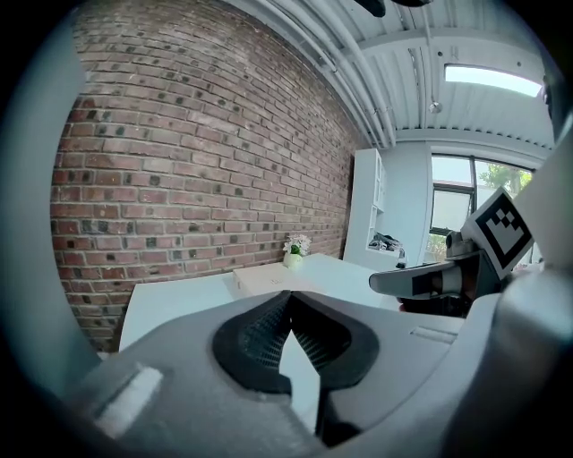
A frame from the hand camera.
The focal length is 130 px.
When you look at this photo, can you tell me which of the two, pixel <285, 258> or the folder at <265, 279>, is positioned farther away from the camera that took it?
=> pixel <285, 258>
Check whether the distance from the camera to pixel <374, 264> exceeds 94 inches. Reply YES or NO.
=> NO
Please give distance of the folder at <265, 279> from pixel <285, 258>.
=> 13.1 inches
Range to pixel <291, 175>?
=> 32.9 inches
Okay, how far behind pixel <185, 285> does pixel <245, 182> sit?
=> 7.3 inches
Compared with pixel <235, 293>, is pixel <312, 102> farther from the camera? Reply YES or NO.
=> YES
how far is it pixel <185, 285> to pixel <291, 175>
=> 32.2 inches
